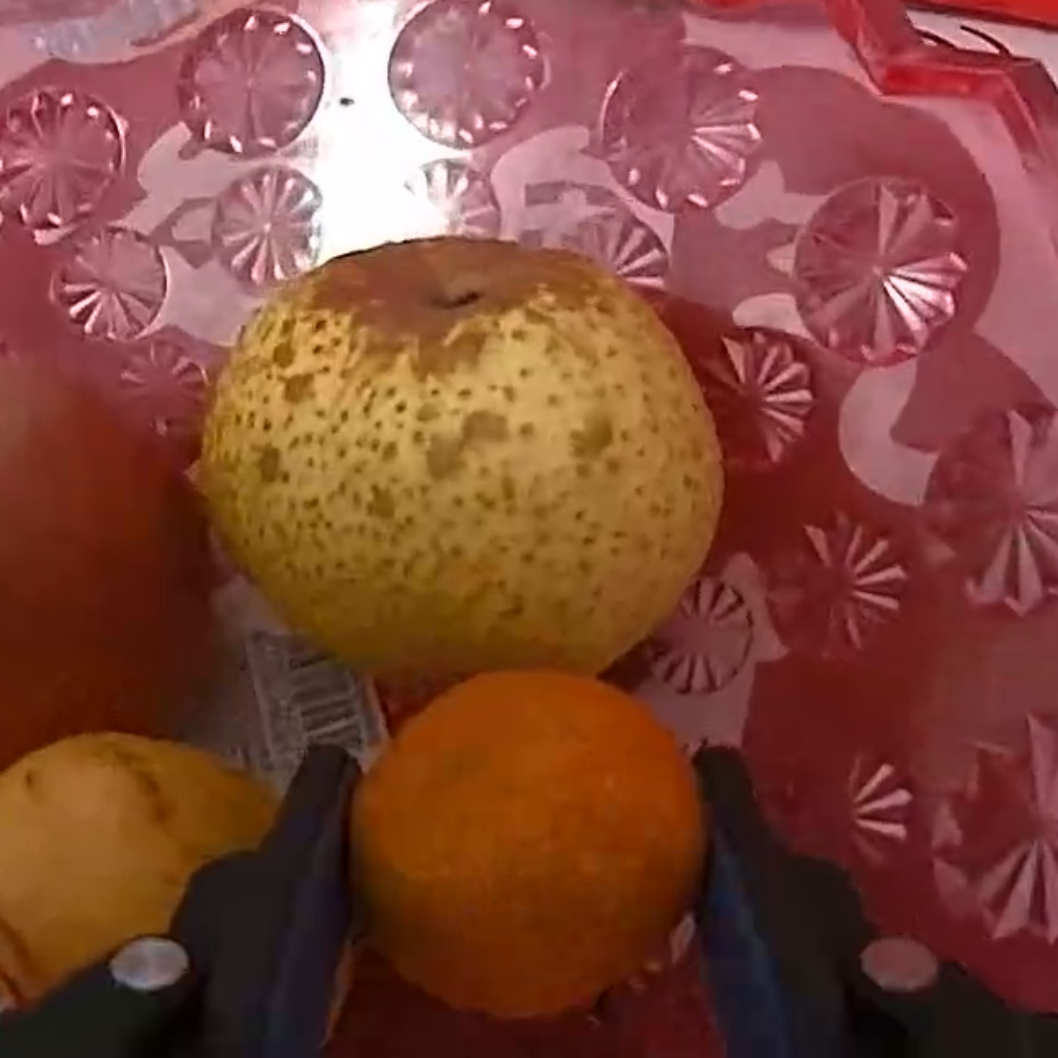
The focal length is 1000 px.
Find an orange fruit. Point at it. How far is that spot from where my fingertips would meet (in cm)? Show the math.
Where the fingertips would meet: at (527, 788), depth ≈ 12.9 cm
Orange fruit: at (529, 831), depth ≈ 9.4 cm
Ahead = object depth - fingertip depth = 9.4 - 12.9 = -3.5 cm
Right of the fingertips ≈ 0.0 cm
Down from the fingertips ≈ -0.5 cm
Distance = √(ahead² + right² + down²) = √((-3.5)² + 0.0² + (-0.5)²) = 3.5 cm
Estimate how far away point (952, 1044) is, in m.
0.07
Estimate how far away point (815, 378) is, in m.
0.15
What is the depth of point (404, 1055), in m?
0.13
